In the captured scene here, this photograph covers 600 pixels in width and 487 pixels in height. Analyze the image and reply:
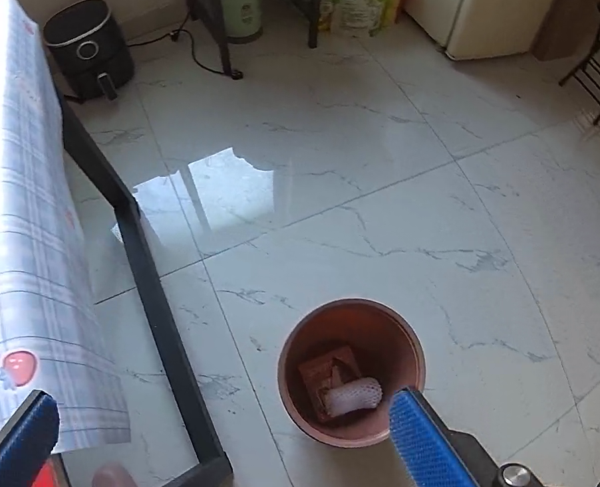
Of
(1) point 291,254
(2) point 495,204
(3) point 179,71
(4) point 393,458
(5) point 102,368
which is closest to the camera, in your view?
(5) point 102,368

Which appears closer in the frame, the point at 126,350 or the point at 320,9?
the point at 126,350

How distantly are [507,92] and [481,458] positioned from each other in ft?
5.13

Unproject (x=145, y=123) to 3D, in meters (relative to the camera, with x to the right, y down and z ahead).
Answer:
(-0.467, -0.382, 1.174)

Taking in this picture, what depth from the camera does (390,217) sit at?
1.08m

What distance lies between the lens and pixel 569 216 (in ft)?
3.69

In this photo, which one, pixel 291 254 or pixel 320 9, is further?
pixel 320 9

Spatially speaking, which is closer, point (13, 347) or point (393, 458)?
point (13, 347)

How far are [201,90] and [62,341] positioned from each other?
1.15 meters

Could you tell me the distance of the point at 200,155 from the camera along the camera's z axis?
112.9 cm

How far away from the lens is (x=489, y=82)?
1.32 meters

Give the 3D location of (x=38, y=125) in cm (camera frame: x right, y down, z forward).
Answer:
(-26.4, -13.0, 35.0)

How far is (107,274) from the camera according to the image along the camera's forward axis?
983 mm

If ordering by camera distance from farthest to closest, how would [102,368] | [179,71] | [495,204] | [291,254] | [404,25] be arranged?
[404,25], [179,71], [495,204], [291,254], [102,368]

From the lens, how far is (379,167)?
1.14 m

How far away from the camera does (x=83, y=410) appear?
232 mm

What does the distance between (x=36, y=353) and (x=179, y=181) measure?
36.60 inches

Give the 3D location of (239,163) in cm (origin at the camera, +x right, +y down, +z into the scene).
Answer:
(-16.4, -22.6, 112.3)

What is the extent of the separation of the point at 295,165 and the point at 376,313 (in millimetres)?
549

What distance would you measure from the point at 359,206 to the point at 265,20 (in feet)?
2.74

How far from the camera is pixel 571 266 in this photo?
105.8cm

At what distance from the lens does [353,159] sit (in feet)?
3.75

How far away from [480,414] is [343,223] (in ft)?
1.98
